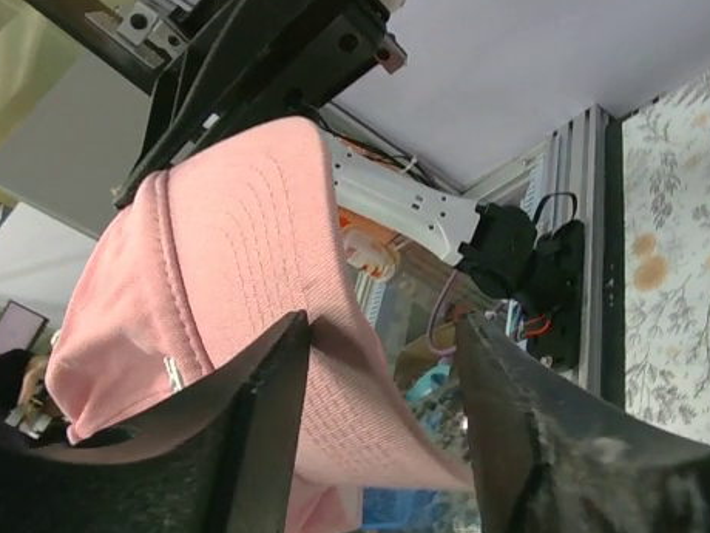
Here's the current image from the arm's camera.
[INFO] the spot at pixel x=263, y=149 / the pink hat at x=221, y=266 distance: 3.7 centimetres.
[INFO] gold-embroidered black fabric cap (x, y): Not in frame.
